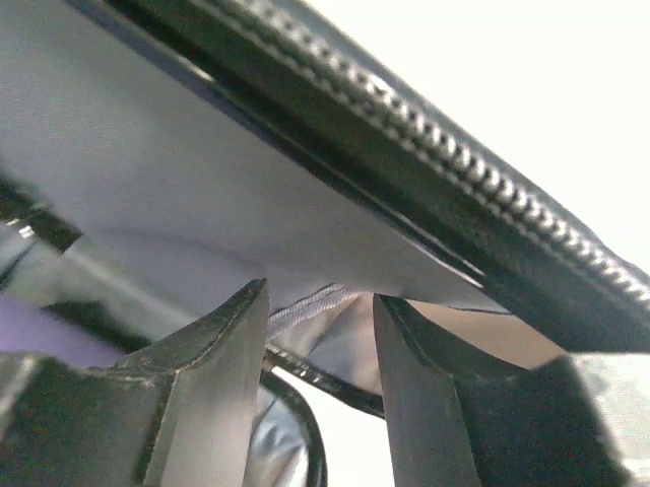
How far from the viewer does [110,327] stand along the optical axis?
31.6cm

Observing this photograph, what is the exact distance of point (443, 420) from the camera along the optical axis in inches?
2.48

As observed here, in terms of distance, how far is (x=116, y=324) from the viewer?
0.316 meters

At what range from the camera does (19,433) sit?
3.5cm

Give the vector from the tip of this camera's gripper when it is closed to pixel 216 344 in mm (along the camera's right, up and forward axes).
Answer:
(-21, -4, -63)

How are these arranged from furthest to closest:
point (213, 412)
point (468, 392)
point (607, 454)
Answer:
1. point (213, 412)
2. point (468, 392)
3. point (607, 454)

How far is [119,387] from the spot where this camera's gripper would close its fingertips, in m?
0.106

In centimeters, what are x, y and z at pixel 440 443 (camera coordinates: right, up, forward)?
(1.9, -3.4, 6.6)

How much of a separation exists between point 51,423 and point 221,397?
5.1 cm

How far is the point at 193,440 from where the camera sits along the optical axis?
0.069m

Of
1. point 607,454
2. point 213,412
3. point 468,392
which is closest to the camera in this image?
point 607,454

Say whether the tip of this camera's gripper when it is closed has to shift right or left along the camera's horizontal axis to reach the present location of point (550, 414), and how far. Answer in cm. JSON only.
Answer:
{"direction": "right", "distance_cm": 2.5}

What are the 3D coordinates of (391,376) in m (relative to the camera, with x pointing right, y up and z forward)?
(0.018, -0.037, 0.109)

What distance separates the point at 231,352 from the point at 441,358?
48 mm

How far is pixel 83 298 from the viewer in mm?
319

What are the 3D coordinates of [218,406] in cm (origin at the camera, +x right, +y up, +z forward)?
(-2.3, -3.5, 8.5)

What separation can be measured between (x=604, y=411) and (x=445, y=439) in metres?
0.036

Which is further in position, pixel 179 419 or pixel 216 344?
pixel 216 344

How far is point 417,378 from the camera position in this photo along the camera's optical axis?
8.0 centimetres

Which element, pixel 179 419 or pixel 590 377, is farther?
pixel 179 419

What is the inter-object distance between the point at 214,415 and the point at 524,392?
62mm

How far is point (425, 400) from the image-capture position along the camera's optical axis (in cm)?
7.4

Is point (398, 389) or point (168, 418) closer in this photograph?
point (168, 418)

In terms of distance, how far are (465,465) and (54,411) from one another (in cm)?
5.6

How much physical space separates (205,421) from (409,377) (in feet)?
0.142

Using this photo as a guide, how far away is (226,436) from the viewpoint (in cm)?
9.2
